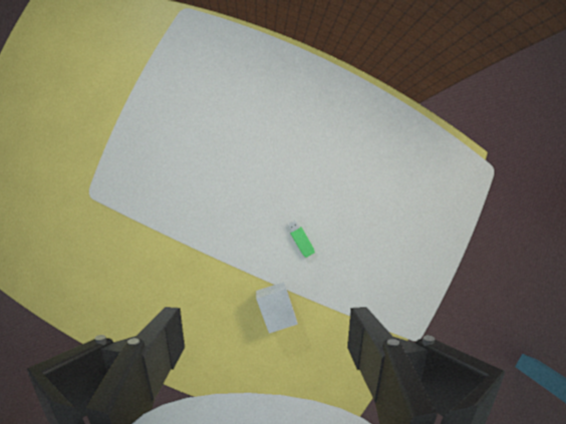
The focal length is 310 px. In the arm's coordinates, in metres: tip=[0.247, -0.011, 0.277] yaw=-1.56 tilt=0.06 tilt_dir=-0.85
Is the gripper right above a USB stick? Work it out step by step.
USB stick: pixel (301, 240)
Spot straight below the gripper: (261, 245)
Gap right in the picture ~ 0.053 m
Gap up in the picture ~ 0.008 m
Picture right, in the arm's axes = (cos(yaw), sin(yaw)) = (cos(-1.56), sin(-1.56)) = (0.011, -1.000)
Picture up, in the arm's axes = (-sin(yaw), cos(yaw)) = (1.000, 0.011)
Move = gap right * picture right + gap up * picture up = 0.053 * (0.011, -1.000) + 0.008 * (1.000, 0.011) = (0.009, -0.053) m
Goal = tip + move = (0.247, -0.011) + (0.009, -0.053) = (0.256, -0.064) m
Distance to move = sqrt(0.009**2 + (-0.053)**2) = 0.054 m
Lined up (within 0.02 m)? 0.054 >= 0.02, so no
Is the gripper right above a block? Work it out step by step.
Block: pixel (276, 307)
Spot straight below the gripper: (261, 245)
Gap right in the picture ~ 0.018 m
Gap up in the picture ~ -0.076 m
Picture right, in the arm's axes = (cos(yaw), sin(yaw)) = (cos(-1.56), sin(-1.56)) = (0.011, -1.000)
Picture up, in the arm's axes = (-sin(yaw), cos(yaw)) = (1.000, 0.011)
Move = gap right * picture right + gap up * picture up = 0.018 * (0.011, -1.000) + (-0.076) * (1.000, 0.011) = (-0.076, -0.019) m
Goal = tip + move = (0.247, -0.011) + (-0.076, -0.019) = (0.171, -0.030) m
Distance to move = sqrt((-0.076)**2 + (-0.019)**2) = 0.078 m
Lined up (within 0.02 m)? 0.078 >= 0.02, so no
